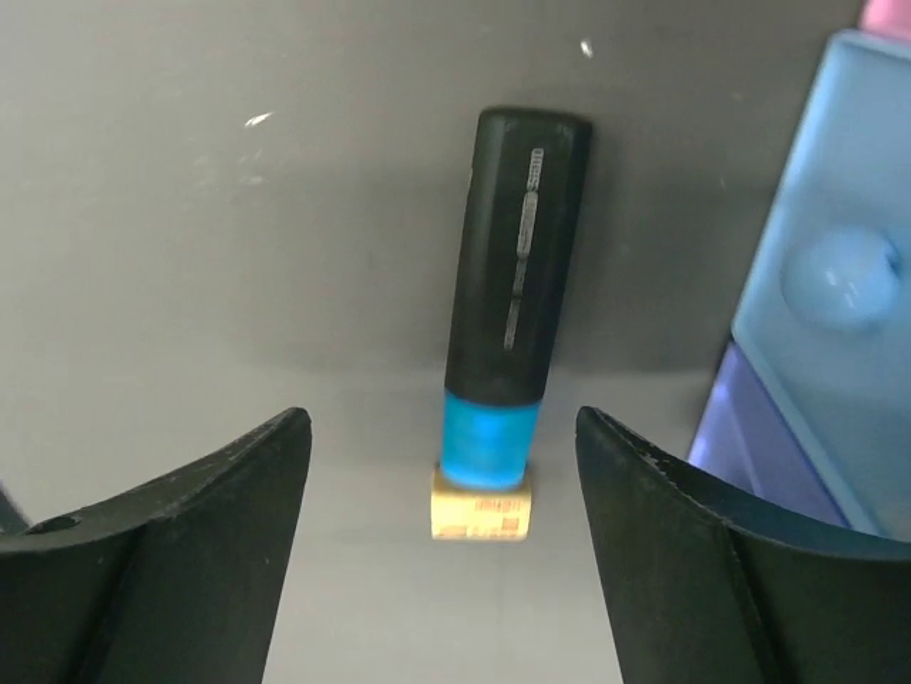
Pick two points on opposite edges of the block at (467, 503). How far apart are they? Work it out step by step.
True size ≈ 3.3 cm
Edges: (430, 501), (531, 507)
Apparent size = √((531 − 430)² + (507 − 501)²) = 101 px
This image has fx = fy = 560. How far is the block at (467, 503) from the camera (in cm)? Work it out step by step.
Distance = focal length × true size ÷ apparent size = 560 × 3.3 ÷ 101 = 18.3 cm
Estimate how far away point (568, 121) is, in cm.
11.6
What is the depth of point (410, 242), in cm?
14.0
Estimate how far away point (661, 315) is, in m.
0.151
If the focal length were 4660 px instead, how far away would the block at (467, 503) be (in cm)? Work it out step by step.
Distance = focal length × true size ÷ apparent size = 4660 × 3.3 ÷ 101 = 152.3 cm
